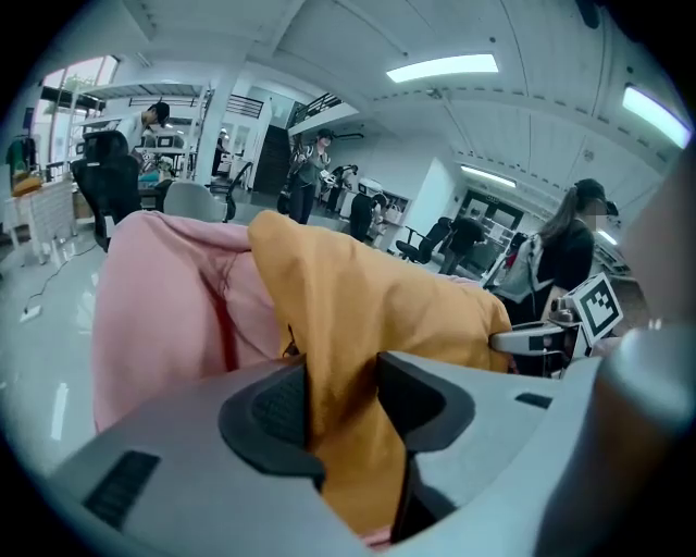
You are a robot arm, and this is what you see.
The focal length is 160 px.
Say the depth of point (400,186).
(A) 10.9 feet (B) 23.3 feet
A
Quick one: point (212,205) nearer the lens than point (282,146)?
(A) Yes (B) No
A
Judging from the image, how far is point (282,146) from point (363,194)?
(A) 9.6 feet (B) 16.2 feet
B
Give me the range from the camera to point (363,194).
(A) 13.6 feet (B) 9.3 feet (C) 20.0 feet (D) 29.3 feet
B
